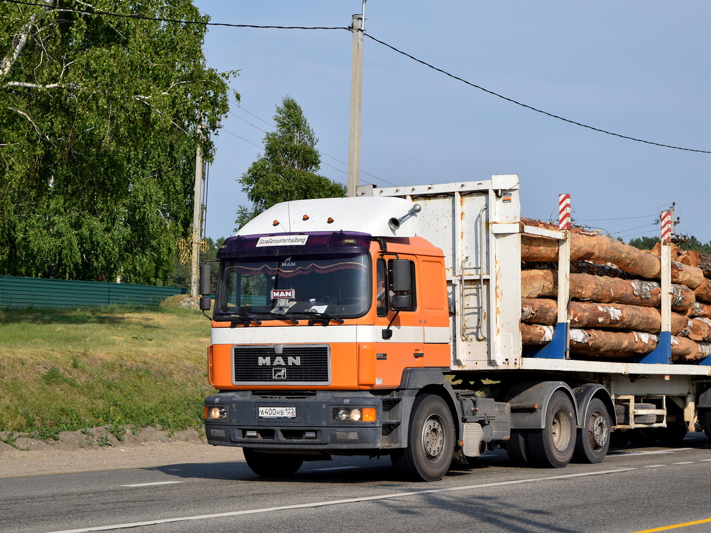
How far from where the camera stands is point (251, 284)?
37.3 feet

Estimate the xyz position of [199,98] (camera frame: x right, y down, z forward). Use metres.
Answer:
(-4.39, -4.74, 26.92)

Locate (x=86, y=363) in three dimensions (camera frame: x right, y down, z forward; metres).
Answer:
(-5.70, 2.05, 20.18)

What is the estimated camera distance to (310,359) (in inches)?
426

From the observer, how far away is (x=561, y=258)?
13.8m

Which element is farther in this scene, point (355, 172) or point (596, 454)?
point (355, 172)

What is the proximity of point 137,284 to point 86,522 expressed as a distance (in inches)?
1640

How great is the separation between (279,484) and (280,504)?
2.06 metres

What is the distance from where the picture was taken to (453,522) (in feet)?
27.3

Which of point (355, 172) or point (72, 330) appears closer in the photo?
point (355, 172)

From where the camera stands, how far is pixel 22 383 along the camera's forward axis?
1824cm

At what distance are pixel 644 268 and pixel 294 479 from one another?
7.15 metres

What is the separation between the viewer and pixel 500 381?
13714 mm

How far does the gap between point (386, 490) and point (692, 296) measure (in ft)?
29.0

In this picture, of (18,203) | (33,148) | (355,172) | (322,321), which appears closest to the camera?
(322,321)

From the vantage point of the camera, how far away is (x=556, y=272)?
45.1 ft

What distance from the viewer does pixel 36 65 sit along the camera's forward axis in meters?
26.0

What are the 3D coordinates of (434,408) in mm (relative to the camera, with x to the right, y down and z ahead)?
(955, 1706, 11544)

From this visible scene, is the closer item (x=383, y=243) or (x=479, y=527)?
(x=479, y=527)

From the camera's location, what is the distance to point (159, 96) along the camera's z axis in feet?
83.0

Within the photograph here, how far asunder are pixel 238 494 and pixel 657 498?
4453mm

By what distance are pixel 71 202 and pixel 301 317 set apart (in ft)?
66.2

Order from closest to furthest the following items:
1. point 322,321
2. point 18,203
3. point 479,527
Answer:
point 479,527, point 322,321, point 18,203
